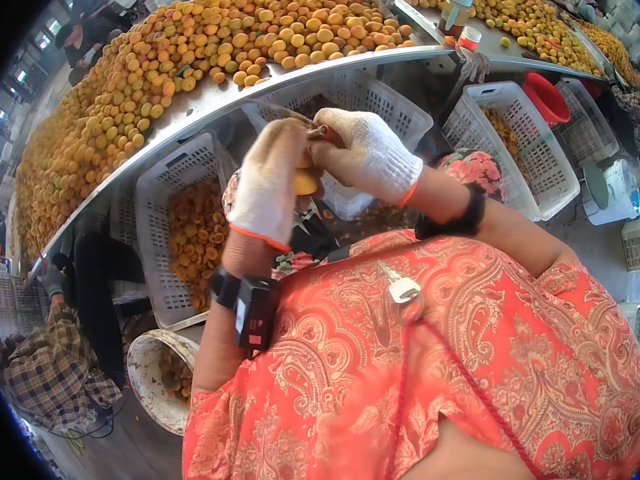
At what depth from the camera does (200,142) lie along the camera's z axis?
27.46 inches

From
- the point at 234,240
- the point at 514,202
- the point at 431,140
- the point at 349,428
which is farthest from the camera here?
the point at 431,140

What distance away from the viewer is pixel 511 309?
13.5 centimetres

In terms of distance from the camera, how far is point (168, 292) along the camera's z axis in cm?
68.2

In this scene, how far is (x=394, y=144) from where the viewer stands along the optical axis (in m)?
0.213

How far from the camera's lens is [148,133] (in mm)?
550

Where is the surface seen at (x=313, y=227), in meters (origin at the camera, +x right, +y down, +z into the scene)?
(-0.010, -0.021, 0.415)

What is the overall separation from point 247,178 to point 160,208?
77.1 cm

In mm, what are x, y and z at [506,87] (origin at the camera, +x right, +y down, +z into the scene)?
(704, -593, 598)

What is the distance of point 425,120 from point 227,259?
0.644 metres

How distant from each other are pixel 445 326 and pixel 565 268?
170mm

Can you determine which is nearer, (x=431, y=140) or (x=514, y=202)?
(x=514, y=202)

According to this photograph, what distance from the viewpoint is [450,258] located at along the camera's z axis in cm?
19.0

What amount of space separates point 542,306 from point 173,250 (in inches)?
36.57

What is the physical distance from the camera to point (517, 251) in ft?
0.638

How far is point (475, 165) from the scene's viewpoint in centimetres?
38.7

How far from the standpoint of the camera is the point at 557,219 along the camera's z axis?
0.753 m

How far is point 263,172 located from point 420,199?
0.479 feet

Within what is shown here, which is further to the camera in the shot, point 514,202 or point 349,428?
point 514,202

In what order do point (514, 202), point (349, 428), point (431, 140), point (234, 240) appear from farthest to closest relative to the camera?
point (431, 140), point (514, 202), point (234, 240), point (349, 428)

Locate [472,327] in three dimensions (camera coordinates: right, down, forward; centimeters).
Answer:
(10.6, 6.3, 14.0)

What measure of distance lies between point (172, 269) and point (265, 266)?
0.698 m
